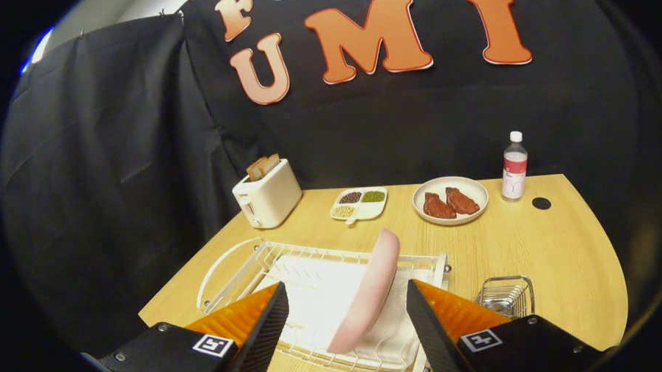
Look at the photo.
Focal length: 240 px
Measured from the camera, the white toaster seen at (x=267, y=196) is 654 millimeters away.
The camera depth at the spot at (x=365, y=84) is 673 millimeters.
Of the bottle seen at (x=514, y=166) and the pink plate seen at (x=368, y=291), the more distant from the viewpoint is the bottle.
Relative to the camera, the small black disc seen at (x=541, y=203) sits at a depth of 416 millimeters.
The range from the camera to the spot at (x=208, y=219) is 1019 millimeters.
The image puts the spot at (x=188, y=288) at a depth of 532 millimeters.
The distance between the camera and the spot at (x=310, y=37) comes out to 640 millimeters.
